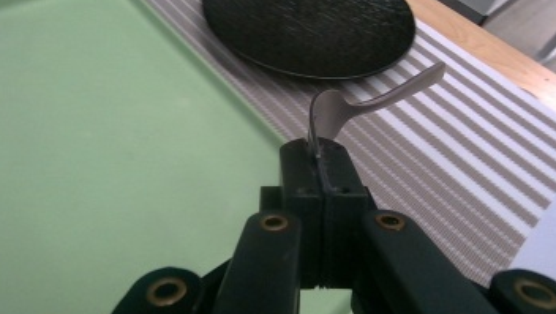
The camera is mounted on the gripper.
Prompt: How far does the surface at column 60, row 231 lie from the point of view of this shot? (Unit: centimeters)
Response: about 20.6 centimeters

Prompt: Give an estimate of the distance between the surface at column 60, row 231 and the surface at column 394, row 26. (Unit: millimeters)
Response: about 327 millimeters

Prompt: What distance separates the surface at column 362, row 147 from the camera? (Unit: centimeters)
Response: about 26.9 centimeters

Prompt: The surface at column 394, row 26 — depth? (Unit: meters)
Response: about 0.335 meters

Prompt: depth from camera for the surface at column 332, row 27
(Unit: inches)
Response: about 13.2 inches

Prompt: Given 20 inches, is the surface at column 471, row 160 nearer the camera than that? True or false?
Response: true

